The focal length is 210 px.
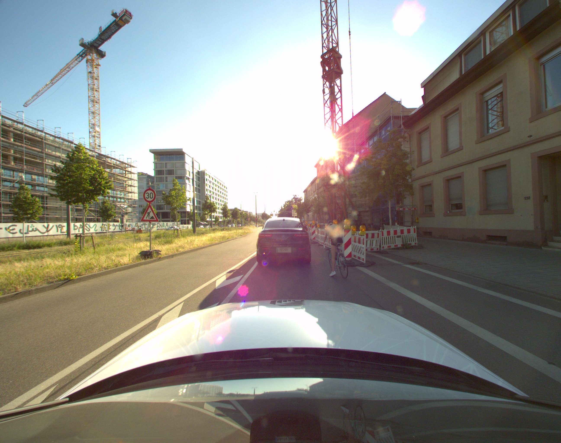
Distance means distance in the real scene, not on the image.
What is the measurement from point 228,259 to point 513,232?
40.2ft

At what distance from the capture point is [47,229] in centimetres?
3507

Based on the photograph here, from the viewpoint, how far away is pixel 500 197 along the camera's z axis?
974 cm

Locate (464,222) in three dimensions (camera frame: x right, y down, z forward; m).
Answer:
(9.82, 0.14, 11.47)

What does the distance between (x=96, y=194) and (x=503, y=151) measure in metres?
19.8

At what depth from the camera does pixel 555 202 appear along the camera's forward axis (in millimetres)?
8164

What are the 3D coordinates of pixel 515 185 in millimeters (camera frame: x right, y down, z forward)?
(9875, -1478, 8959)

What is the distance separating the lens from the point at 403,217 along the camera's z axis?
1687 centimetres

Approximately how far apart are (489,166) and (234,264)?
12.6 metres

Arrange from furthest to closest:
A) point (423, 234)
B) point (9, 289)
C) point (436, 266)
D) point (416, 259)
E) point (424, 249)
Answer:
point (423, 234), point (424, 249), point (416, 259), point (436, 266), point (9, 289)

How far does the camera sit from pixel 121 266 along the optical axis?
683 cm

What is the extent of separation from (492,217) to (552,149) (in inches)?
131

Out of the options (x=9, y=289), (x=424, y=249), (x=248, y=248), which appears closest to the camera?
(x=9, y=289)

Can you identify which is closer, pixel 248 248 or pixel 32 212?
pixel 248 248

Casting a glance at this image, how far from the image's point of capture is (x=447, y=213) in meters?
12.5

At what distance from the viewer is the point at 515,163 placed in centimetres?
890

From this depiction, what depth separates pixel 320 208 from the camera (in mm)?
30677

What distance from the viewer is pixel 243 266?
722 centimetres

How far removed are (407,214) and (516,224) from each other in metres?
7.52

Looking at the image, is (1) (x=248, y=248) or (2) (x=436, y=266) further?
(1) (x=248, y=248)

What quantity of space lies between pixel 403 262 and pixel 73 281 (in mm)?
10018

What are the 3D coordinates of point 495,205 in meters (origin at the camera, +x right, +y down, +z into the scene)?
(10.03, -0.70, 9.99)

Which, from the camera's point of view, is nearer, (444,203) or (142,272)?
(142,272)
